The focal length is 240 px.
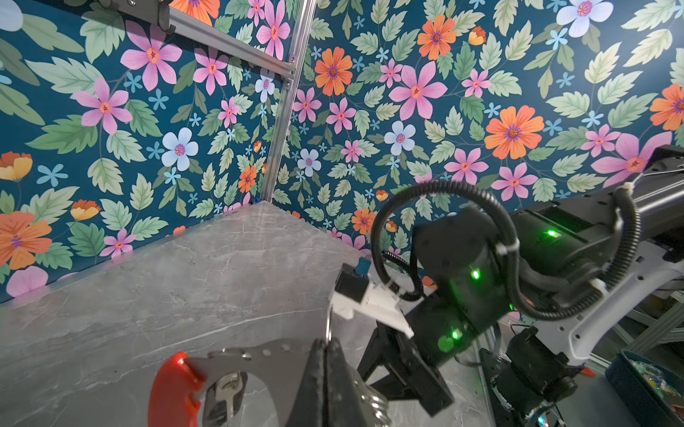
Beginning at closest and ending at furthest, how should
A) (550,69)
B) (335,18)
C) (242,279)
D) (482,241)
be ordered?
(482,241) → (242,279) → (550,69) → (335,18)

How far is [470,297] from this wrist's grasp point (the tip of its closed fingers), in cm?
17.2

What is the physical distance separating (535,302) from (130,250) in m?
0.66

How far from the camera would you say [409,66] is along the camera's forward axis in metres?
0.64

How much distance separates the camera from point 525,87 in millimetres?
563

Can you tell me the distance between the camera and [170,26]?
1.150 ft

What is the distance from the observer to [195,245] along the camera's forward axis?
545mm

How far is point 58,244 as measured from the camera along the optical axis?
14.93 inches

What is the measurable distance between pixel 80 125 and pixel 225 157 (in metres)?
0.31

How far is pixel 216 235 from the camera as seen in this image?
59.9 cm

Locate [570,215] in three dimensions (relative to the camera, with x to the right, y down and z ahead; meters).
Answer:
(0.242, -0.001, 0.238)

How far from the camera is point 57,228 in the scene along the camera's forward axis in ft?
1.22

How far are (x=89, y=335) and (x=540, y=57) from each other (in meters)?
0.97

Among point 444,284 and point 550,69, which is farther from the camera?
point 550,69

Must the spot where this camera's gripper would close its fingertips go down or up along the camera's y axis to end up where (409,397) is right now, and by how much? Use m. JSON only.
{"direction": "down", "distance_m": 0.126}

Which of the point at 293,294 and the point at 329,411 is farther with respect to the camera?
the point at 293,294

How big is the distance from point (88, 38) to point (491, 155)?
816 millimetres

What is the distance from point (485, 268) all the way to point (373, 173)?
58.6 cm

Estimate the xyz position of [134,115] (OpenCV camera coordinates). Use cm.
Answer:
(-33.2, -16.3, 41.2)

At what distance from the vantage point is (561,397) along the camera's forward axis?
38.0 cm

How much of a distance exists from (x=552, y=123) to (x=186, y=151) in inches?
33.29

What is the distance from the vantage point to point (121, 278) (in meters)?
0.42

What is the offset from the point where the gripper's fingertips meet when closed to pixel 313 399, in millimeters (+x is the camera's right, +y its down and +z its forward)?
(-3, -6, -31)

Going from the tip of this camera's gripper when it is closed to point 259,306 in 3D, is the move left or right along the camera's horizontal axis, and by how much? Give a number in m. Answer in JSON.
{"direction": "left", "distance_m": 0.132}

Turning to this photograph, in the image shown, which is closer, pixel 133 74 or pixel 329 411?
pixel 329 411

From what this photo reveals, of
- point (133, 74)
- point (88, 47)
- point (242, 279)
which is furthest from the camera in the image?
point (242, 279)

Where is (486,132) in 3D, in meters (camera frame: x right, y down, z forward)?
(0.410, -0.203, 0.615)
